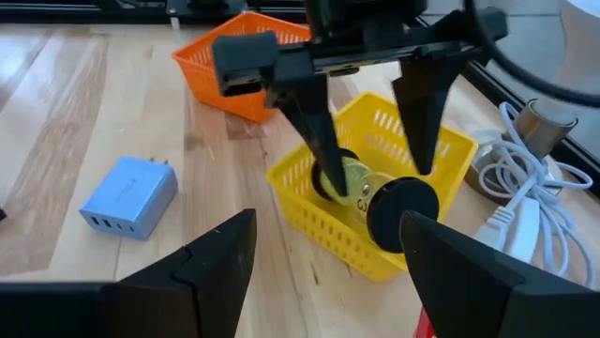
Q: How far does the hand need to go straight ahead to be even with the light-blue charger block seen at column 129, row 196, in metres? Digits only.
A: 0.105
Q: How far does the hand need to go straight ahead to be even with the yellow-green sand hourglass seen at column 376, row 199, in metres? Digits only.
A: 0.060
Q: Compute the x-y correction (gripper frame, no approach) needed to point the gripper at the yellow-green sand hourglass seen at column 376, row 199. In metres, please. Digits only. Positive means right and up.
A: [0.033, -0.020]
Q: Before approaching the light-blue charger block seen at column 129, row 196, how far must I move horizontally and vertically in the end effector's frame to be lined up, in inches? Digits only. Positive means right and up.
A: [-5.3, -1.6]
